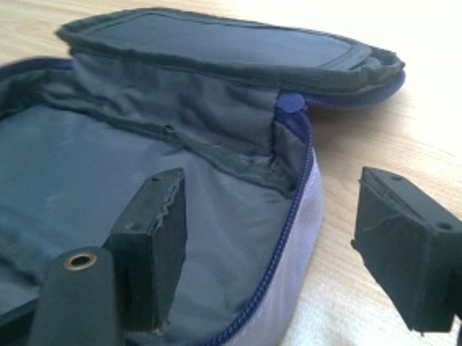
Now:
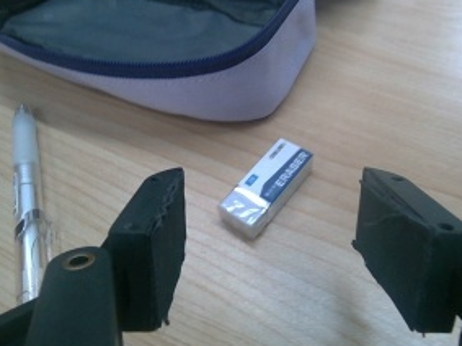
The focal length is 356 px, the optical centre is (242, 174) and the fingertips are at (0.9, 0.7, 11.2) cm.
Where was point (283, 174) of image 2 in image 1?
out of view
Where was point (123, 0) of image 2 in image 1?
[83, 127]
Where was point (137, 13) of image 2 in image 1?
[99, 150]
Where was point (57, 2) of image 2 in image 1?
[5, 127]
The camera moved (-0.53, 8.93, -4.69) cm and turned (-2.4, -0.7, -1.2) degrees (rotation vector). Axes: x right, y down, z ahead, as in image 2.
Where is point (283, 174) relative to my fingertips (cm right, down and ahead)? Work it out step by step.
In image 1: out of view, so can't triangulate
Depth by eye ≈ 14.6 cm
Right of the camera = (x − centre x) × depth / focal length = (283 − 242) × 14.6 / 356 = 1.7 cm
Down from the camera = (y − centre y) × depth / focal length = (174 − 174) × 14.6 / 356 = 0.0 cm
From the fingertips = (right, down, depth) − fingertips = (1.7, 0.0, 14.6) − (0.9, 0.7, 11.2) = (0.8, -0.7, 3.4) cm
Between the fingers? no
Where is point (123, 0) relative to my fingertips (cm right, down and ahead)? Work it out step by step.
In image 1: (83, 127)
Lens distortion: small
Without the rotation = (83, 127) rotated by (2.4, 0.7, 1.2) degrees = (88, 109)
Disparity in y = 109 − 0 = 109 px
Pixels from centre = 109 − 174 = -65 px
Depth = (focal length × move down − pixels from centre × move ahead) / disparity = (356 × 8.93 − (-65) × (-4.69)) / 109 = (3179.08 − 304.85) / 109 = 2874.23 / 109 = 26.4 cm
Right of the camera = (x − centre x) × depth / focal length = (123 − 242) × 26.4 / 356 = -8.8 cm
Down from the camera = (y − centre y) × depth / focal length = (0 − 174) × 26.4 / 356 = -12.9 cm
From the fingertips = (right, down, depth) − fingertips = (-8.8, -12.9, 26.4) − (0.9, 0.7, 11.2) = (-9.7, -13.6, 15.2) cm
Between the fingers? no
